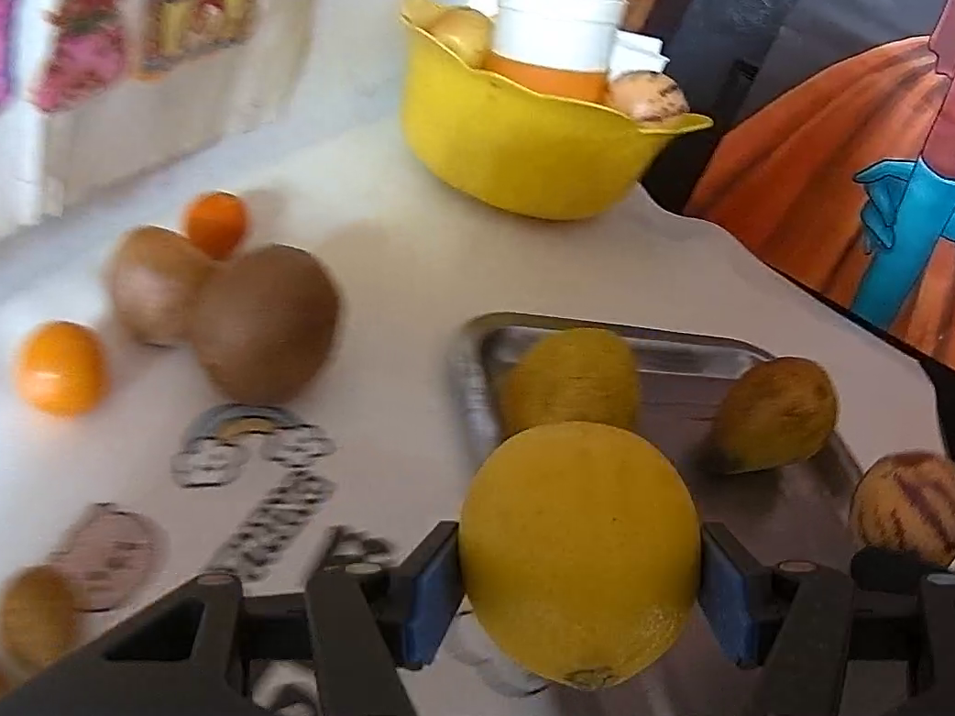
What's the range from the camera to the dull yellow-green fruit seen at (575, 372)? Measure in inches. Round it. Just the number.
10
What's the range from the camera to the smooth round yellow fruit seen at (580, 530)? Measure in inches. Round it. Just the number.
5
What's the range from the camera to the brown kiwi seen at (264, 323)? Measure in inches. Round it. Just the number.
8
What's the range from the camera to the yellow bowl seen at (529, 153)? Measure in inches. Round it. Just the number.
15
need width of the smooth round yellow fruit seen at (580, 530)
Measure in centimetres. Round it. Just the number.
5
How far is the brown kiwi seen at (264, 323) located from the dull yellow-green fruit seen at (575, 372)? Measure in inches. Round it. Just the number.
4
